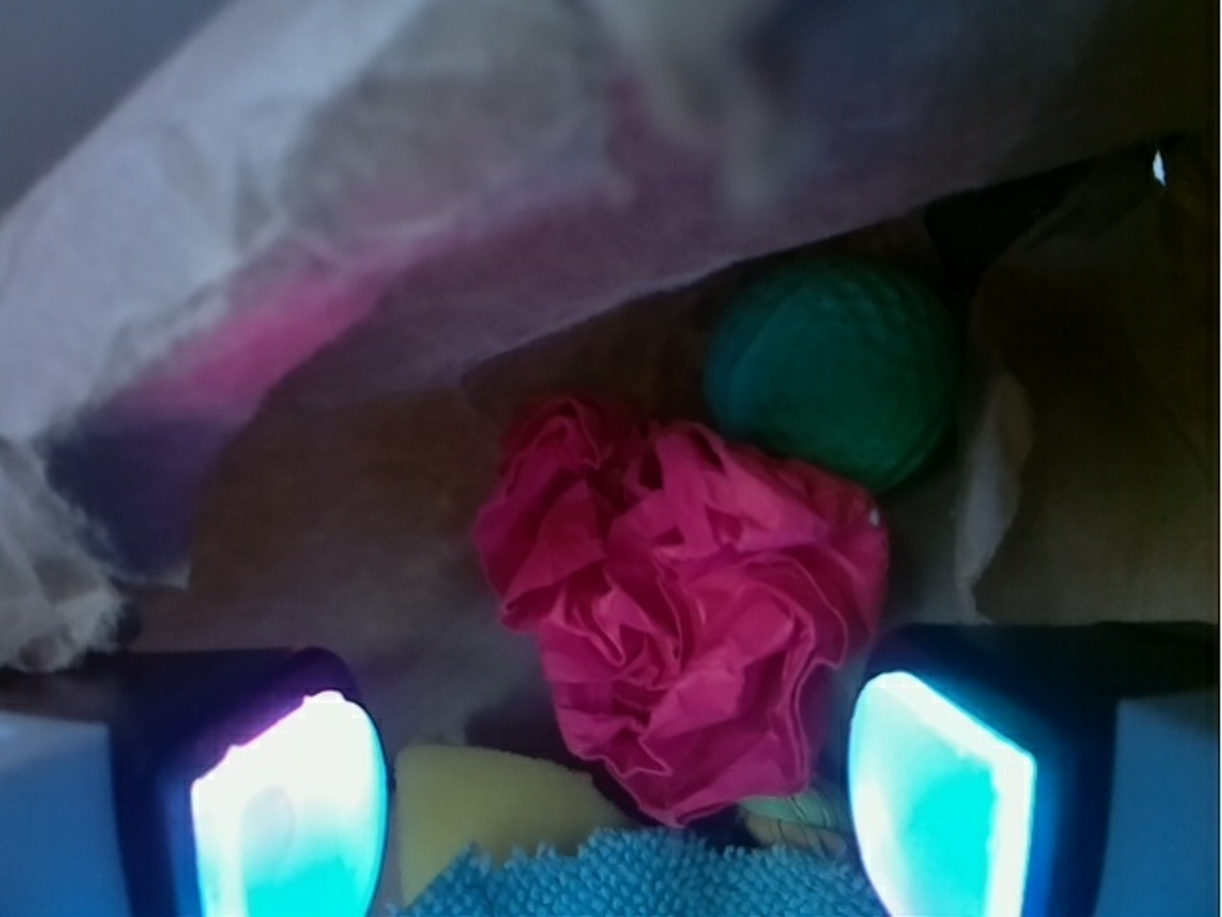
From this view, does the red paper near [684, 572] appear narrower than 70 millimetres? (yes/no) yes
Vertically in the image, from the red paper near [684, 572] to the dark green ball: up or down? up
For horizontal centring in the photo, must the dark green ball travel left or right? left
